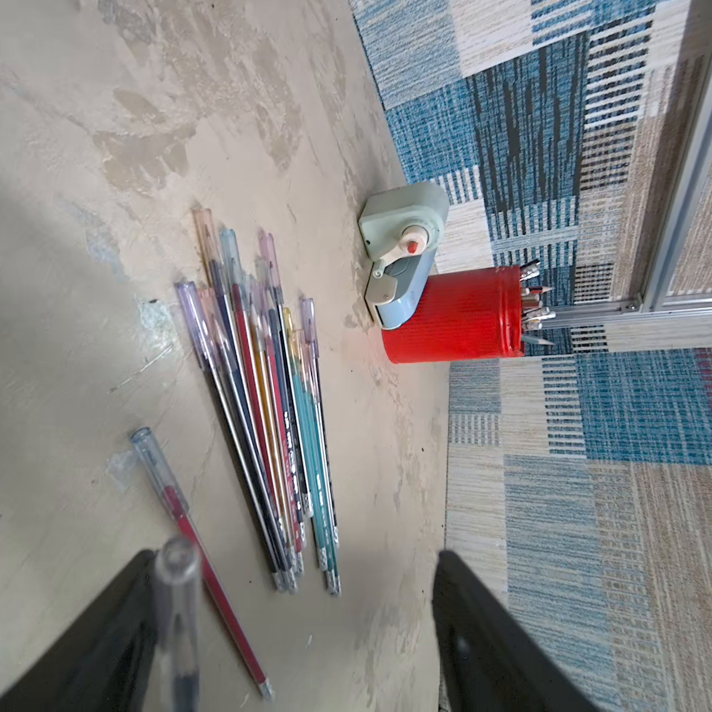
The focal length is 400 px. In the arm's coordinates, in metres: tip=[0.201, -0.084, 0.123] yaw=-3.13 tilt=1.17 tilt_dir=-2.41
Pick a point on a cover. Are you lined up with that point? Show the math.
Cover: pixel (177, 592)
Going straight down, the gripper lands at: (50, 521)
Offset right in the picture: about -0.021 m (measured in the arm's xy plane; from this camera angle, the point appears right of the landing spot)
Offset up in the picture: about -0.002 m
Picture right, in the arm's axes = (cos(yaw), sin(yaw)) = (cos(-3.13), sin(-3.13)) = (-1.000, -0.012)
Picture up, in the arm's axes = (-sin(yaw), cos(yaw)) = (0.012, -1.000)
Move = offset right * picture right + offset up * picture up = -0.021 * (-1.000, -0.012) + (-0.002) * (0.012, -1.000) = (0.021, 0.002) m
Target = tip + move = (0.201, -0.084) + (0.021, 0.002) = (0.222, -0.082) m
Distance to move = sqrt(0.021^2 + 0.002^2) = 0.021 m
Lined up (within 0.02 m)? 0.021 >= 0.02, so no
